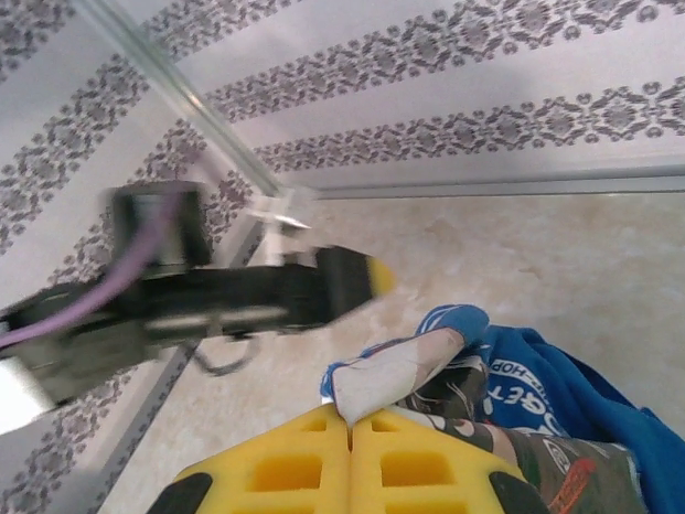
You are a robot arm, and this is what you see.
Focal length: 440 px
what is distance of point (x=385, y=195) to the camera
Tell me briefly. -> Along the camera's viewing axis, point (x=385, y=195) is 72.5 centimetres out.
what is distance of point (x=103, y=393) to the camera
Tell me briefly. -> Along the camera's viewing axis, point (x=103, y=393) is 70.9 centimetres out.
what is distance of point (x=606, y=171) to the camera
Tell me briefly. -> Along the camera's viewing axis, point (x=606, y=171) is 51.5 centimetres out.
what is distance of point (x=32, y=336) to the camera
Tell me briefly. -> Along the camera's viewing axis, point (x=32, y=336) is 26.0 centimetres out.
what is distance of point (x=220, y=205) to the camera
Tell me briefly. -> Along the camera's viewing axis, point (x=220, y=205) is 84.9 centimetres out.
